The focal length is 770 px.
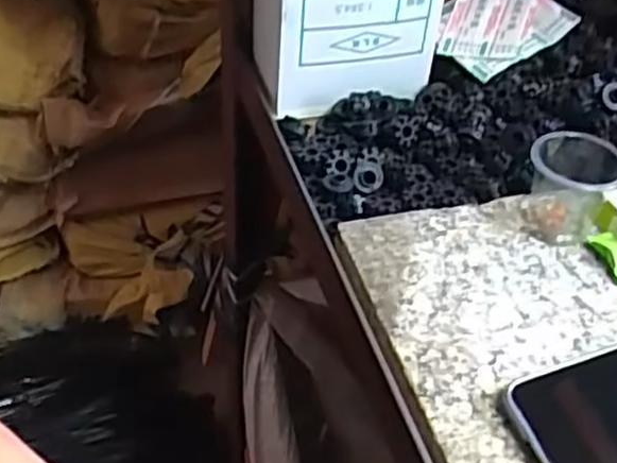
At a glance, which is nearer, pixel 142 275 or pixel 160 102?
pixel 160 102

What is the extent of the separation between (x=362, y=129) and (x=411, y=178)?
52 mm

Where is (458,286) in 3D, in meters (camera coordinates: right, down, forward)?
(0.078, 0.028, 0.399)

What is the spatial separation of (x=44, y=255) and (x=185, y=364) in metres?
0.342

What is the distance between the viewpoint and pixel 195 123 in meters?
1.118

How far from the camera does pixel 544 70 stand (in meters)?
0.535

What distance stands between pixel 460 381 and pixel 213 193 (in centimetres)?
98.6

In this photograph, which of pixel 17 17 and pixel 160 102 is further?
pixel 160 102

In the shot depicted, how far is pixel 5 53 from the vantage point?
3.189 feet

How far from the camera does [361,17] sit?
0.505 metres

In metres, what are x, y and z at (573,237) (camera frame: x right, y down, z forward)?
(0.148, 0.003, 0.428)

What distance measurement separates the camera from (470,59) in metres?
0.551

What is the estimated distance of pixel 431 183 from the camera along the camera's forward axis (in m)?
0.467

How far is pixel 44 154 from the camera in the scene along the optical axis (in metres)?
1.062

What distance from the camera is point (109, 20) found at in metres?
1.004

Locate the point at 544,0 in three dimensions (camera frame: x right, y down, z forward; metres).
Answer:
(0.173, -0.169, 0.569)

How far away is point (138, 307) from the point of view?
50.37 inches

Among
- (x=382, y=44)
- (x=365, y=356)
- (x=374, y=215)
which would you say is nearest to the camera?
(x=374, y=215)

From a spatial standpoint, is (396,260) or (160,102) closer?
(396,260)

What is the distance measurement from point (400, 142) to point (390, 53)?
78 mm

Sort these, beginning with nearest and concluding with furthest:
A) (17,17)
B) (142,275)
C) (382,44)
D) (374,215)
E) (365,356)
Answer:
(374,215), (382,44), (365,356), (17,17), (142,275)

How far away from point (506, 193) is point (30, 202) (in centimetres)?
91.7

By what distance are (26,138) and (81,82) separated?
0.117m
